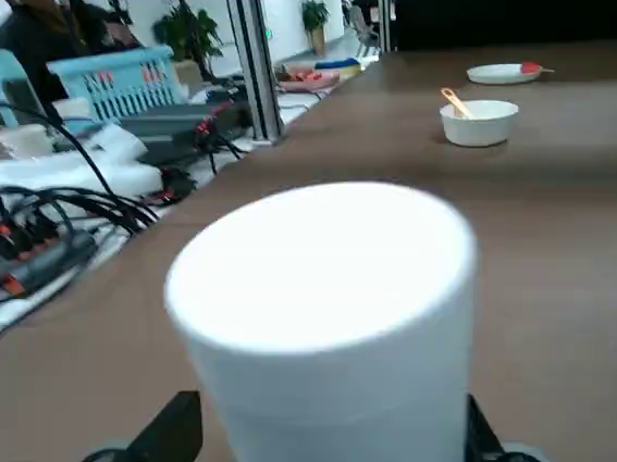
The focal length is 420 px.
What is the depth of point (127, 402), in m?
0.285
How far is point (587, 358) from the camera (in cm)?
27.6
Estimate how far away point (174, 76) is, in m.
1.113
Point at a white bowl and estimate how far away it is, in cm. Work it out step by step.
Pixel: (490, 127)
Edges: (443, 123), (513, 123)
Size in pixels = 513 − 443 = 70 px
Physical size ≈ 10.4 cm
Depth = focal length × physical size ÷ size in pixels = 420 × 10.4 ÷ 70 = 62.4 cm
